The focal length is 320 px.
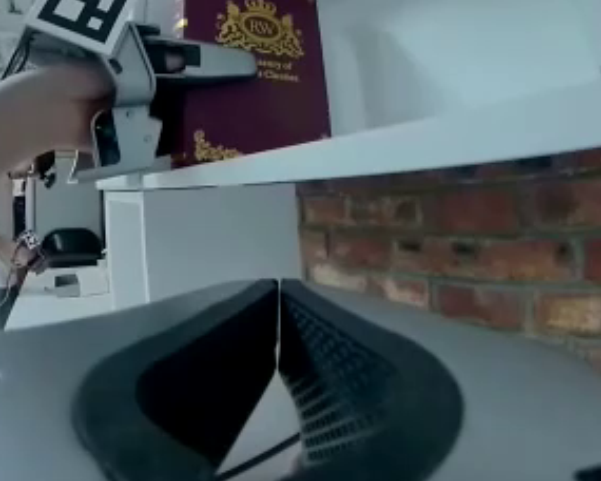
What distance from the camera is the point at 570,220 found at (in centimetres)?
28.8

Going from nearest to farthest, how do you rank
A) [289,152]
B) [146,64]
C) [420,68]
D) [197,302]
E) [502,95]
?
[197,302]
[289,152]
[146,64]
[502,95]
[420,68]

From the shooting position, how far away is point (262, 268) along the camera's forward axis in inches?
17.68

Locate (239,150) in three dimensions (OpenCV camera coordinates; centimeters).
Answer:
(-5.4, -7.6, 26.8)

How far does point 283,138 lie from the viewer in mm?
289

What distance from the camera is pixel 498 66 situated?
0.816 feet

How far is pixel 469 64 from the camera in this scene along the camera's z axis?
26.8cm

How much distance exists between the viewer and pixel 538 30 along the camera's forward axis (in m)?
0.210

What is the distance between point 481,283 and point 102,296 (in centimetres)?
162.3

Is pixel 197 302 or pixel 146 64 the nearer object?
pixel 197 302

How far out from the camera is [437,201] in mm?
397

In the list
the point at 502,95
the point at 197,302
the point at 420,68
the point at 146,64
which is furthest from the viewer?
the point at 420,68

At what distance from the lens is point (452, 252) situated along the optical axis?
39.9cm

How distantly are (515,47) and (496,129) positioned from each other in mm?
261

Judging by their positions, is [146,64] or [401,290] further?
[401,290]

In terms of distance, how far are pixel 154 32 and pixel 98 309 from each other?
1433 mm

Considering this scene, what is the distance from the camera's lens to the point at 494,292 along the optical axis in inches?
14.52

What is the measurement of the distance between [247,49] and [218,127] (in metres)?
0.085

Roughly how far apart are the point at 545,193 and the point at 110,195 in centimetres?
63.5

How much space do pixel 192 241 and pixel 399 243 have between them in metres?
0.276

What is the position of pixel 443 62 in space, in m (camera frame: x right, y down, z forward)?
(0.158, -0.180, 0.286)

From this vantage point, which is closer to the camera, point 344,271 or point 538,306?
point 538,306

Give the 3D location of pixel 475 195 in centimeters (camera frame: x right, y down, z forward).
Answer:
(21.0, -4.4, 35.9)
